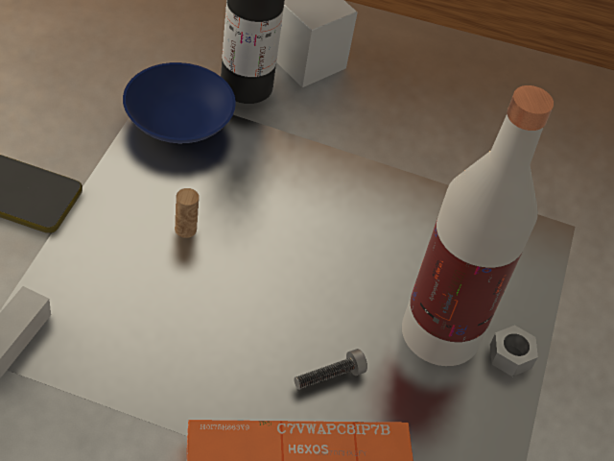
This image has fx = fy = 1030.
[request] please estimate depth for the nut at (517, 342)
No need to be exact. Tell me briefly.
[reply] Roughly 0.97 meters from the viewpoint.
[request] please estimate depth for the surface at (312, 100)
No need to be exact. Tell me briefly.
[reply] Roughly 1.16 meters from the viewpoint.
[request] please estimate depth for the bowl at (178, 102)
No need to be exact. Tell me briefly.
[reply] Roughly 1.13 meters from the viewpoint.
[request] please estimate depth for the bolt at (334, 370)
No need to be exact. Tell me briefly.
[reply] Roughly 0.92 meters from the viewpoint.
